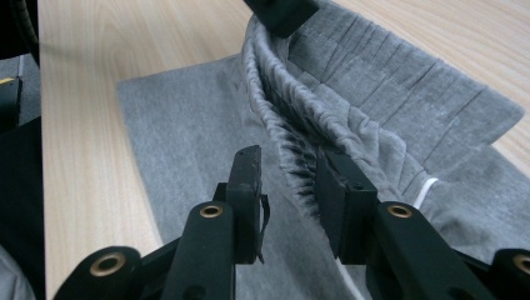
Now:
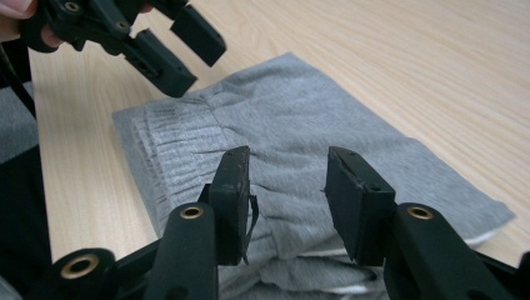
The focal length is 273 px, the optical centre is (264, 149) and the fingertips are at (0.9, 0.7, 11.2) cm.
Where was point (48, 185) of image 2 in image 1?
[46, 159]
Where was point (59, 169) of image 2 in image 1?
[59, 142]
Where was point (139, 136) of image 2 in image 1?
[144, 112]
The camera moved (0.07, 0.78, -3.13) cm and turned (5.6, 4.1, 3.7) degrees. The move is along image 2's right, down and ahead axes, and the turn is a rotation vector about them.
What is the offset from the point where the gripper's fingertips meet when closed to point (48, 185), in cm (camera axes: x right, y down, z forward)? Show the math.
In image 1: (46, 159)
Lens distortion: small
Without the rotation = (46, 159) rotated by (-5.6, -4.1, -3.7) degrees = (11, 203)
Shift in x = 11 - 48 = -37 px
Pixels from centre = 11 - 264 = -253 px
Depth = (focal length * move right - pixels from centre * move ahead) / shift = (273 * 0.07 - (-253) * (-3.13)) / (-37) = (19.11 - 791.89) / (-37) = -772.78 / (-37) = 20.9 cm
Right of the camera: about -16.8 cm
Down from the camera: about 2.8 cm
Offset = (right, down, depth) - fingertips = (-16.8, 2.8, 20.9) - (0.9, 0.7, 11.2) = (-17.7, 2.1, 9.7) cm
Between the fingers? no
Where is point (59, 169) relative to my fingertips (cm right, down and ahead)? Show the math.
In image 1: (59, 142)
Lens distortion: small
Without the rotation = (59, 142) rotated by (-5.6, -4.1, -3.7) degrees = (26, 184)
Shift in x = 26 - 59 = -33 px
Pixels from centre = 26 - 264 = -238 px
Depth = (focal length * move right - pixels from centre * move ahead) / shift = (273 * 0.07 - (-238) * (-3.13)) / (-33) = (19.11 - 744.94) / (-33) = -725.83 / (-33) = 22.0 cm
Right of the camera: about -16.7 cm
Down from the camera: about 1.6 cm
Offset = (right, down, depth) - fingertips = (-16.7, 1.6, 22.0) - (0.9, 0.7, 11.2) = (-17.6, 0.9, 10.8) cm
Between the fingers? no
